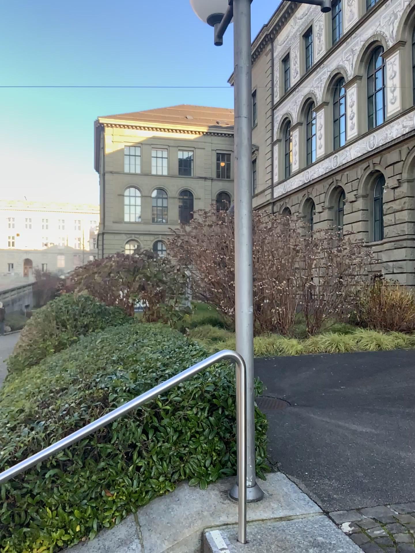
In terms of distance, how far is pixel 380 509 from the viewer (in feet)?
8.71

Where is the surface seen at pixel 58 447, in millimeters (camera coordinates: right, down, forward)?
(-732, 873, 2289)

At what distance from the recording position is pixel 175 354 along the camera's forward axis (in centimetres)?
404

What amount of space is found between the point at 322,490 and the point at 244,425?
96 cm

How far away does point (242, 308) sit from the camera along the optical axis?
9.37 feet

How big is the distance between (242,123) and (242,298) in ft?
3.45

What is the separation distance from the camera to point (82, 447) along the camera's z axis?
9.80ft

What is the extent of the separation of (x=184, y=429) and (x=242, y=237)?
1.38m

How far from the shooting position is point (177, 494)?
2934 millimetres

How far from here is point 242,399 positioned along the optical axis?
7.80 feet

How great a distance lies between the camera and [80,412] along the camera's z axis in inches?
129

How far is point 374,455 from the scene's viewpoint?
3.52 m

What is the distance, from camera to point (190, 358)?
3.97 metres

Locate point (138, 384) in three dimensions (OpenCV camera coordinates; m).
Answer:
(-0.52, 0.88, 3.56)

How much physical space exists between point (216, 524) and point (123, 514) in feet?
2.41

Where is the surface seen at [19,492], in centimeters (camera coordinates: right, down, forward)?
(-118, 140, 293)

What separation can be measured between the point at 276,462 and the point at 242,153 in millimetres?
2238
